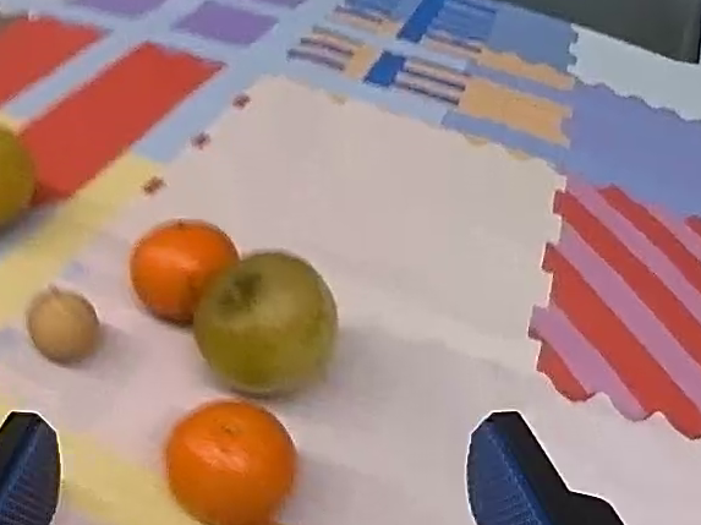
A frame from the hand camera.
teleop here, will the orange fit between the pads at 20 mm open? True or false? False.
What's the camera's distance to the orange? 210 mm.
